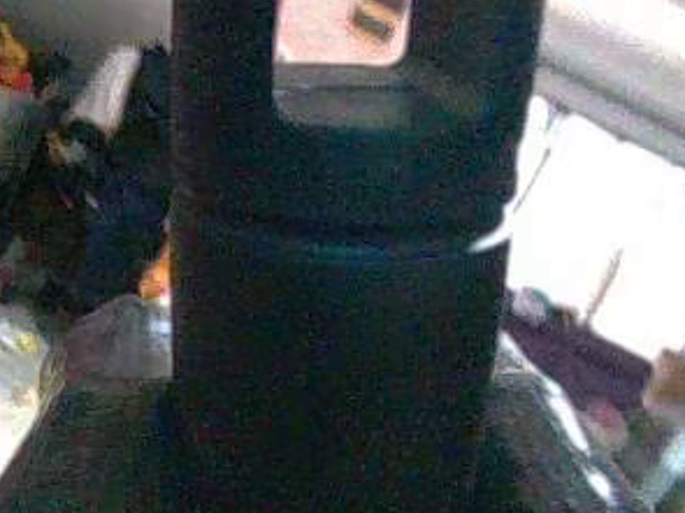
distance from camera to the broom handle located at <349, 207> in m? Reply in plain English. The broom handle located at <349, 207> has a depth from the camera of 0.059 meters.
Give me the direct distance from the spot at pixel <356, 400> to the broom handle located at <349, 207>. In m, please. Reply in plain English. The spot at pixel <356, 400> and the broom handle located at <349, 207> sit about 0.013 meters from each other.
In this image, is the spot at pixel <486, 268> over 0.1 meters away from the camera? No.
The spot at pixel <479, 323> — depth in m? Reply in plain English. The camera sees the spot at pixel <479, 323> at a depth of 0.063 meters.
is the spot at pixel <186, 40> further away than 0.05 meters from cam Yes.
